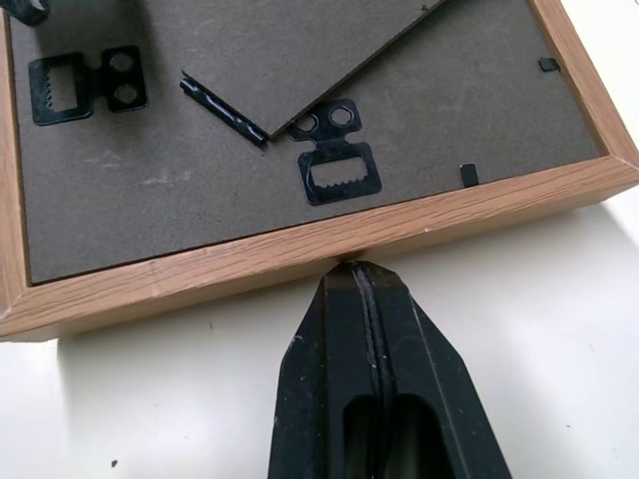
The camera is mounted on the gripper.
d(the flat easel leg at (301, 51), pixel (124, 119)) = 50 mm
distance to pixel (559, 391) minus distance to pixel (380, 337) = 41 mm
depth at the flat easel leg at (301, 51) = 107 mm
pixel (380, 337) / pixel (508, 85) distance = 89 mm
pixel (98, 164) distance from viewpoint = 96 mm
estimated depth of pixel (124, 119) = 100 mm
pixel (247, 464) distance from lens = 97 mm
real distance pixel (382, 228) to pixel (98, 164) = 72 mm
